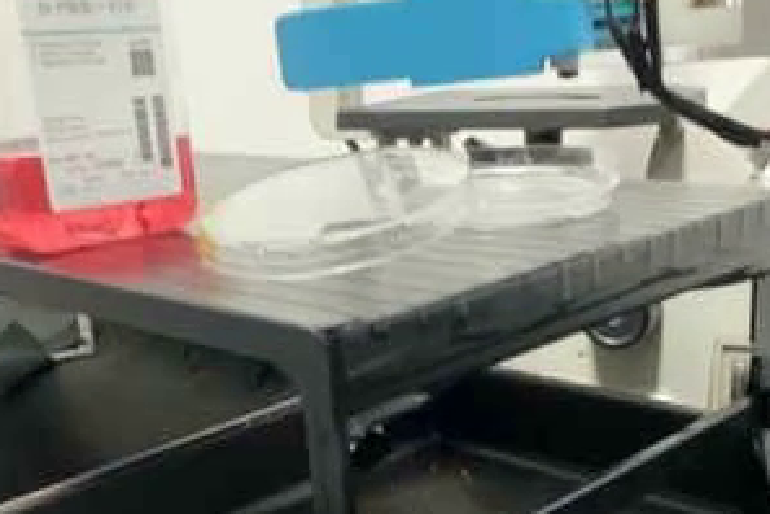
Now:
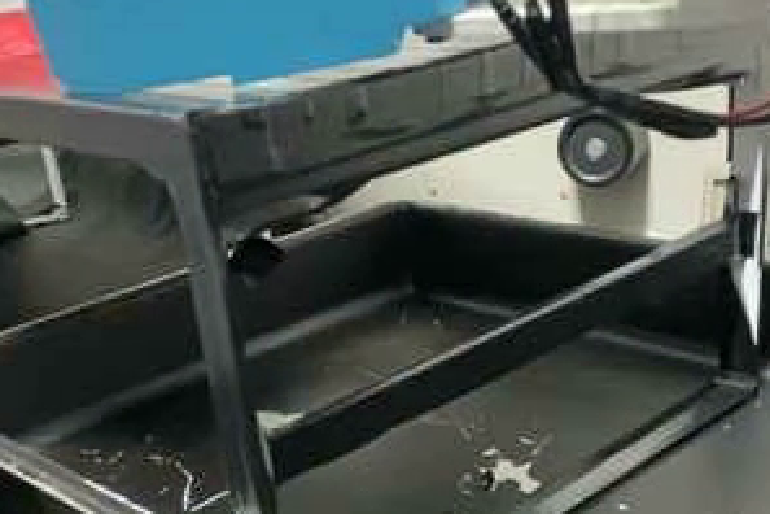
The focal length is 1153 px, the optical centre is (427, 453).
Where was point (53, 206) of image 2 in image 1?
[79, 342]
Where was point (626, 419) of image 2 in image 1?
out of view
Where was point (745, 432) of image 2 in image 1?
out of view
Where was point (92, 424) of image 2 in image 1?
out of view
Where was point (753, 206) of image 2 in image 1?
out of view
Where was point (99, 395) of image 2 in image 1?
out of view
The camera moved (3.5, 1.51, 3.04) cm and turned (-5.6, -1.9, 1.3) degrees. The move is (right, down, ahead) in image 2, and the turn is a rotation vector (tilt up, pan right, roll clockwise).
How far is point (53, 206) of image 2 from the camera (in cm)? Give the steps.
In image 1: (79, 342)
Lens distortion: small
With the camera's turn undone = (79, 342) rotated by (5.6, 1.9, -1.3) degrees = (112, 236)
Parallax in x = 112 - 53 = 59 px
Pixels from centre = 112 - 427 = -315 px
Depth = (focal length * move right - pixels from centre * move ahead) / parallax = (1153 * 3.5 - (-315) * 3.04) / 59 = (4035.5 - (-957.6)) / 59 = 4993.1 / 59 = 84.6 cm
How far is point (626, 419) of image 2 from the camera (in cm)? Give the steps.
In image 1: out of view, so can't triangulate
Depth: about 45.7 cm
